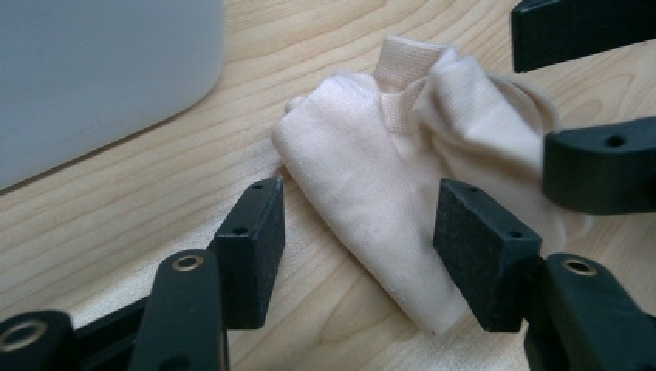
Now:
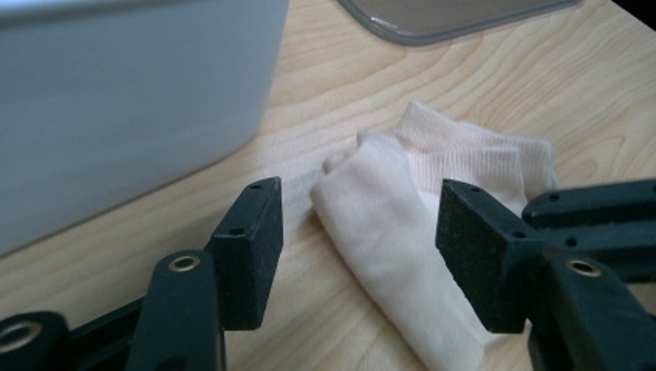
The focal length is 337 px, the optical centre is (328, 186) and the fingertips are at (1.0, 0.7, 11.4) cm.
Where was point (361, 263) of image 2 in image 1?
[330, 208]
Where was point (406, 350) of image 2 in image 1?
[384, 297]
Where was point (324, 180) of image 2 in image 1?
[283, 120]
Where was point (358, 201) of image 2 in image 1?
[323, 140]
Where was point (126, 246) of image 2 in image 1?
[75, 205]
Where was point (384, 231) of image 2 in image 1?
[354, 172]
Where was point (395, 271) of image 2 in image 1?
[368, 213]
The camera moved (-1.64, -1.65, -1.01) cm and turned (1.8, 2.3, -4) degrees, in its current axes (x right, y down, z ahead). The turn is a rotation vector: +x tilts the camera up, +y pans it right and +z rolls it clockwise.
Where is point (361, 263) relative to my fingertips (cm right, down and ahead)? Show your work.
In image 1: (330, 208)
Lens distortion: small
Without the rotation = (330, 208) rotated by (-1.8, -2.3, 4) degrees = (315, 218)
Disparity in x = 315 - 361 = -46 px
Pixels from centre = 315 - 328 = -13 px
Depth = (focal length · move right - pixels from centre · move ahead) / disparity = (337 · (-1.64) - (-13) · (-1.01)) / (-46) = (-552.68 - 13.13) / (-46) = -565.81 / (-46) = 12.3 cm
Right of the camera = (x - centre x) · depth / focal length = (361 - 328) · 12.3 / 337 = 1.2 cm
Down from the camera = (y - centre y) · depth / focal length = (263 - 186) · 12.3 / 337 = 2.8 cm
Offset = (right, down, depth) - fingertips = (1.2, 2.8, 12.3) - (1.0, 0.7, 11.4) = (0.2, 2.1, 0.9) cm
Between the fingers? no
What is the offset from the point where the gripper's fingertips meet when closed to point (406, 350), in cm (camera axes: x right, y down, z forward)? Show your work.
In image 1: (384, 297)
Lens distortion: small
Without the rotation = (384, 297) rotated by (-1.8, -2.3, 4) degrees = (362, 311)
Disparity in x = 362 - 406 = -44 px
Pixels from centre = 362 - 328 = 34 px
Depth = (focal length · move right - pixels from centre · move ahead) / disparity = (337 · (-1.64) - 34 · (-1.01)) / (-44) = (-552.68 - (-34.34)) / (-44) = -518.34 / (-44) = 11.8 cm
Right of the camera = (x - centre x) · depth / focal length = (406 - 328) · 11.8 / 337 = 2.7 cm
Down from the camera = (y - centre y) · depth / focal length = (350 - 186) · 11.8 / 337 = 5.7 cm
Offset = (right, down, depth) - fingertips = (2.7, 5.7, 11.8) - (1.0, 0.7, 11.4) = (1.7, 5.0, 0.4) cm
Between the fingers? no
